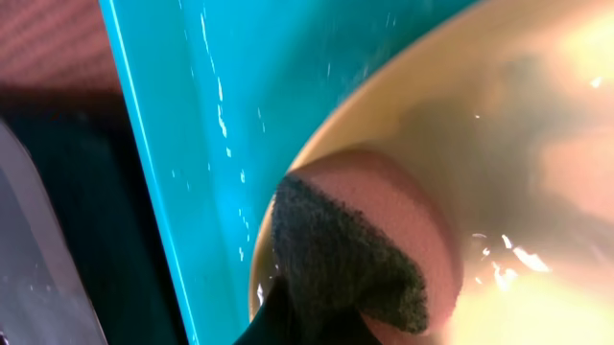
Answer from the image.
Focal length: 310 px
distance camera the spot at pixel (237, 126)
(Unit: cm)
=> Roughly 10 cm.
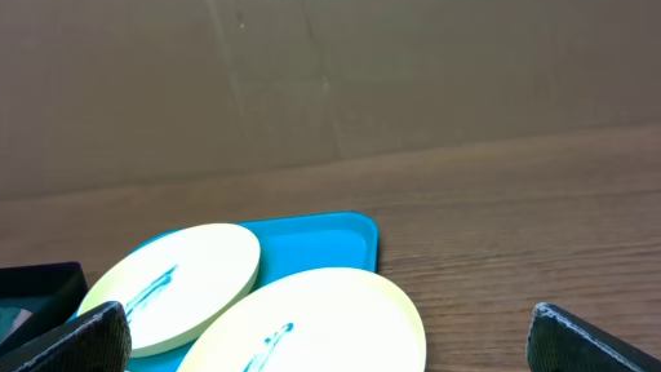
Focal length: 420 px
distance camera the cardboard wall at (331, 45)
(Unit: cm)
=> Roughly 58 cm.
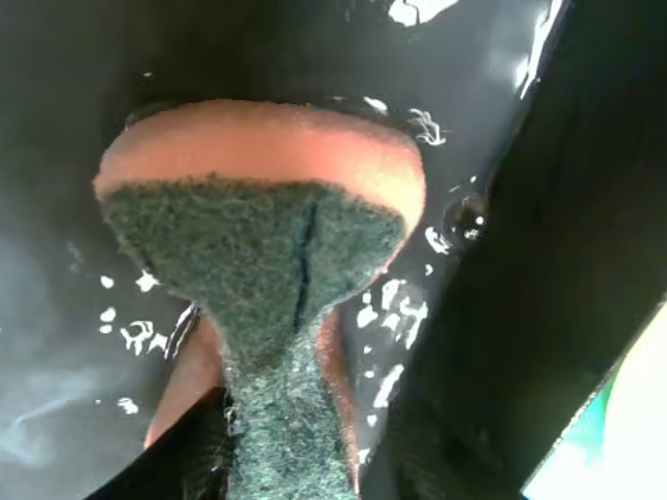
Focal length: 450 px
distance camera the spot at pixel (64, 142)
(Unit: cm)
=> Roughly 8 cm.
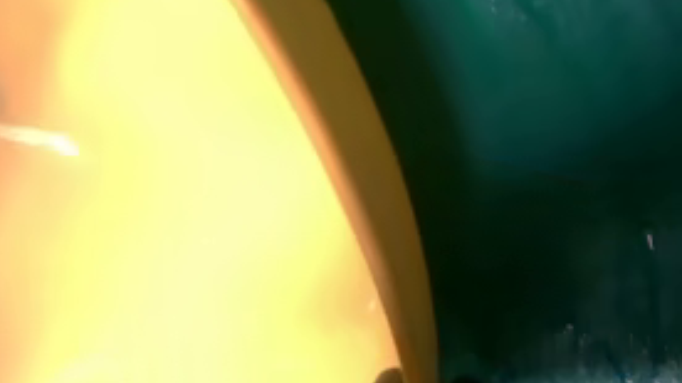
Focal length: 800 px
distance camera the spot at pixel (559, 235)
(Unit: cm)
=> Roughly 9 cm.
